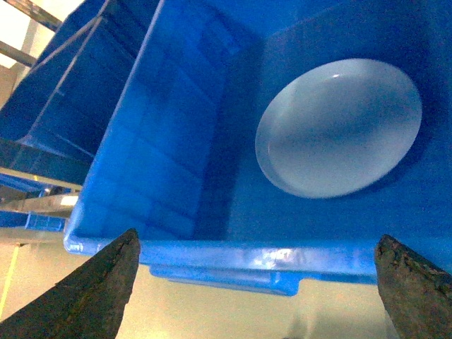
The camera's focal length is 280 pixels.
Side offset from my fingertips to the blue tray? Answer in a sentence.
The left/right gap between the gripper fingers and the blue tray measures 50 millimetres right.
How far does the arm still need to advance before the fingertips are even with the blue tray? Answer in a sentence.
To be level with the blue tray, the gripper must still advance 193 millimetres.
